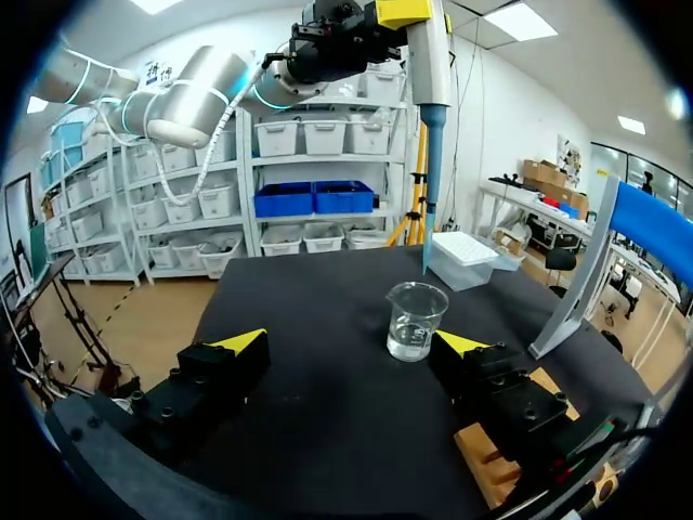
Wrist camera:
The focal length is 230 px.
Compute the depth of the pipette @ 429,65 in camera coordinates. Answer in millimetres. ~115 millimetres.
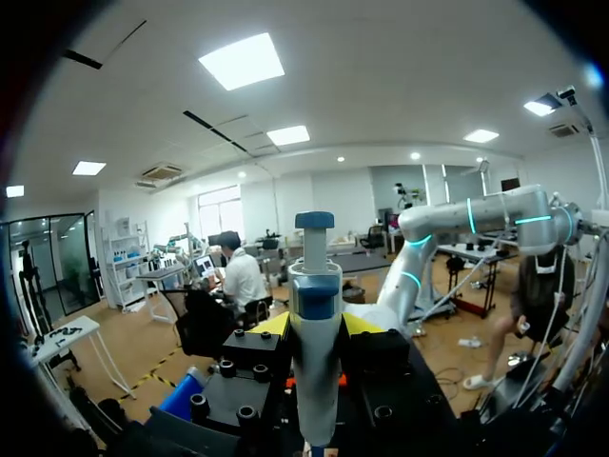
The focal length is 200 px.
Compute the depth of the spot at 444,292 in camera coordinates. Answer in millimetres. ~2530 millimetres.
